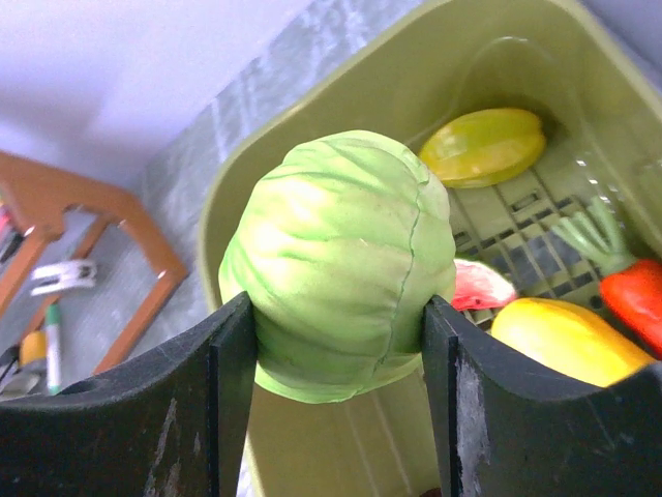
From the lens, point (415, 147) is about 15 inches away.
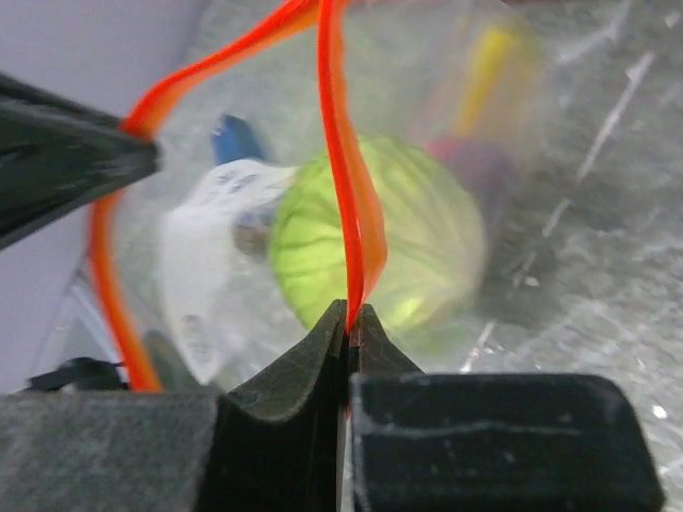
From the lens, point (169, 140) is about 24 inches away.
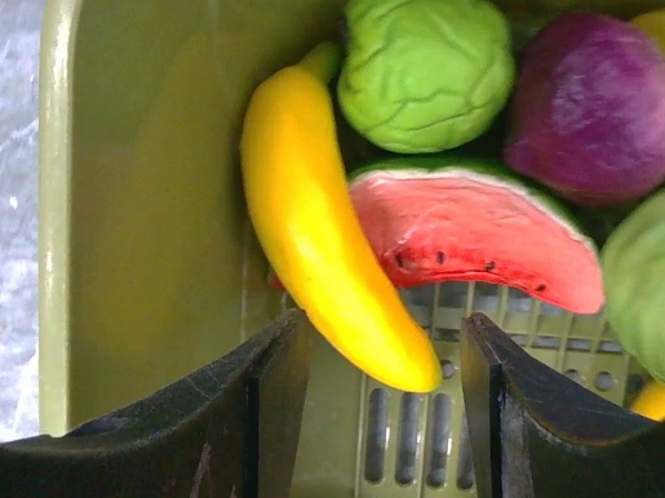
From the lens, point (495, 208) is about 8 inches away.
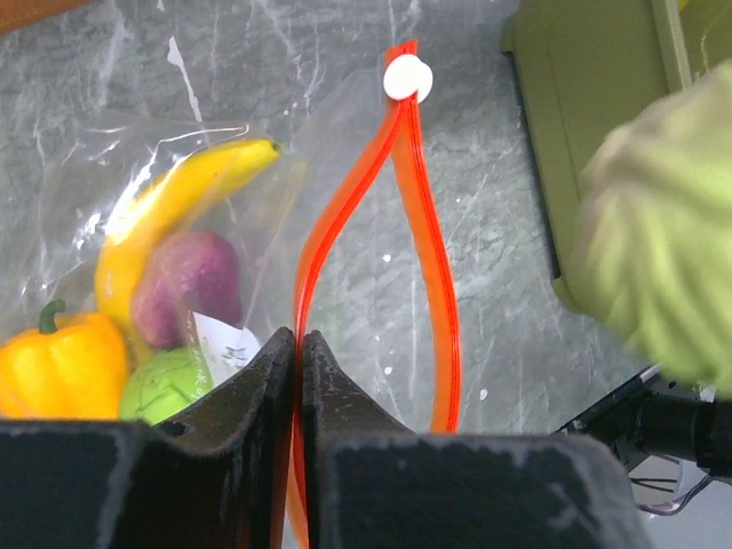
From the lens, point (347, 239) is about 16 inches away.
